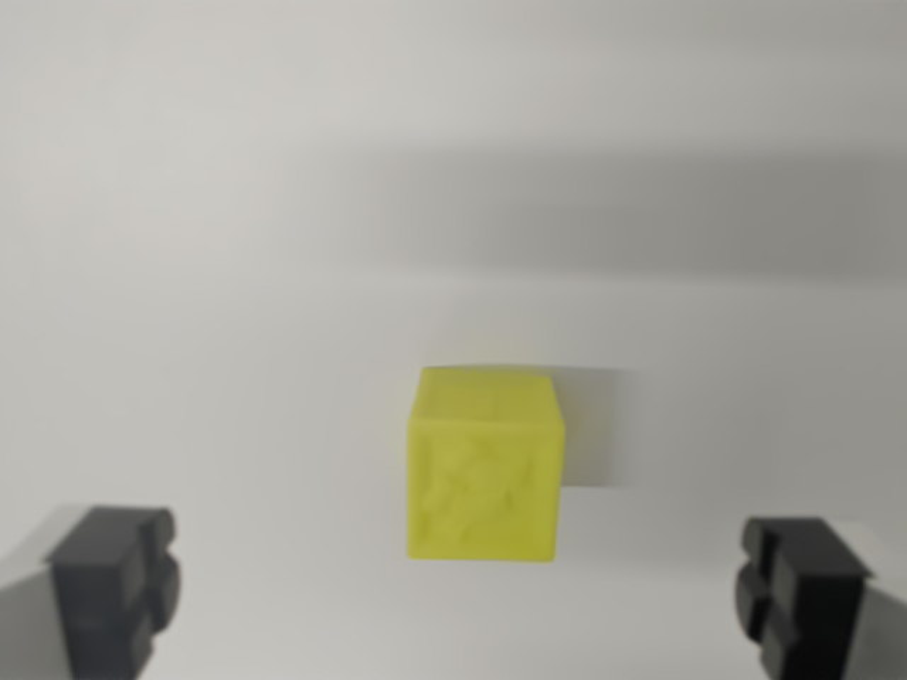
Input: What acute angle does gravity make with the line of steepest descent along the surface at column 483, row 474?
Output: Approximately 89°.
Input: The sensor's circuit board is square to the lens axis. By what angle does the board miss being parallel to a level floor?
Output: Approximately 17°.
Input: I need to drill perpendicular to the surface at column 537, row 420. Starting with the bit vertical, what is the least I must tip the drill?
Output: Approximately 88°.
